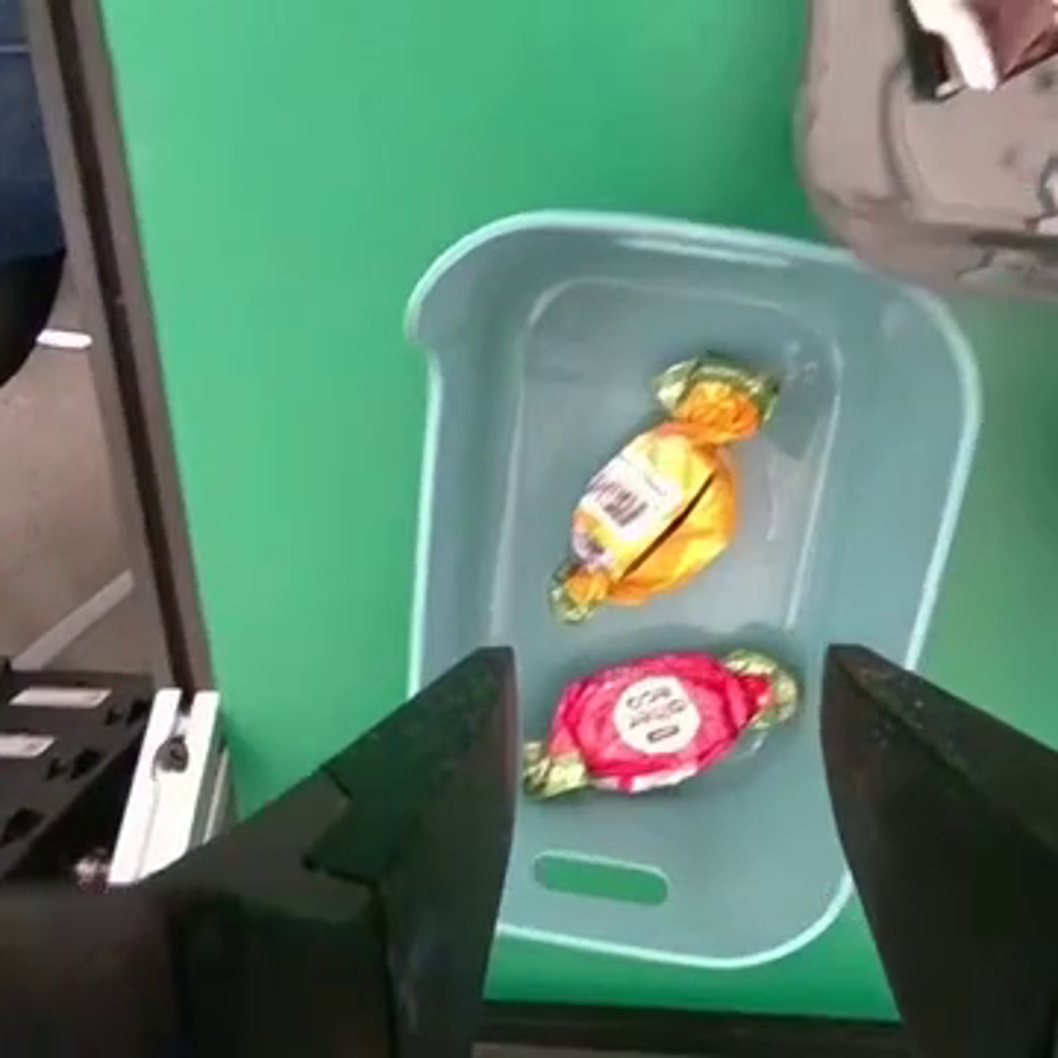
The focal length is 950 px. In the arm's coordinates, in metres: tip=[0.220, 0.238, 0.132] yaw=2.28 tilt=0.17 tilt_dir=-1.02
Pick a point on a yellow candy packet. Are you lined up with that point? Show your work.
Yellow candy packet: at (656, 512)
Spot straight below the gripper: (720, 438)
Error right in the picture: about -0.014 m
Error up in the picture: about -0.017 m
Picture right, in the arm's axes = (cos(yaw), sin(yaw)) = (cos(2.28), sin(2.28)) = (-0.651, 0.759)
Picture up, in the arm's axes = (-sin(yaw), cos(yaw)) = (-0.759, -0.651)
Move = error right * picture right + error up * picture up = -0.014 * (-0.651, 0.759) + (-0.017) * (-0.759, -0.651) = (0.022, 0.000) m
Goal = tip + move = (0.220, 0.238) + (0.022, 0.000) = (0.242, 0.238) m
Distance to move = sqrt(0.022^2 + 0.000^2) = 0.022 m
Lined up (within 0.02 m)? 0.022 >= 0.02, so no
